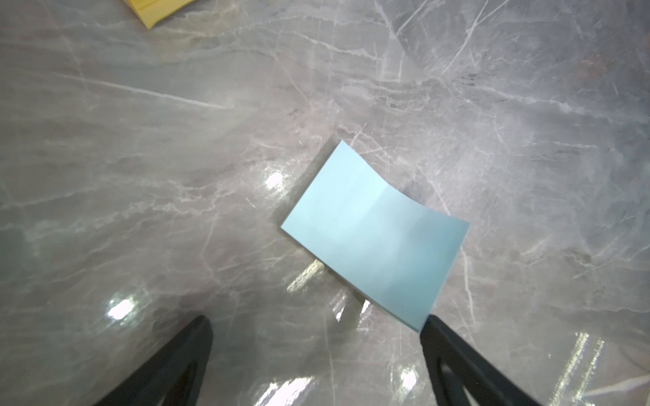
1. How much larger is the depth of pixel [536, 261] than that of pixel [222, 77]? [centimetres] Answer in a sentence.
That's about 4.9 cm.
2. Estimate the true distance between pixel [225, 328] and pixel [536, 261]. [centimetres] Tell me briefly.
Approximately 20.3 cm.
3. What distance separates pixel [387, 59] from the camera? [centimetres] Tell me briefly.
14.0 cm, roughly.
4. Tell me how far into the scene pixel [379, 300] sits, measured from the camera. [centimetres] Tell me briefly.
Approximately 11.0 cm.
5. Depth to pixel [142, 342], please. [centimetres] Answer in a sentence.
I'd estimate 9.2 cm.
6. Determine the distance from pixel [387, 59] to pixel [379, 300]. [centimetres] Tell me briefly.
Around 13.0 cm.
7. Along the viewing direction, how far away is pixel [225, 328]? [centimetres] Answer in a sentence.
I'd estimate 10.1 cm.
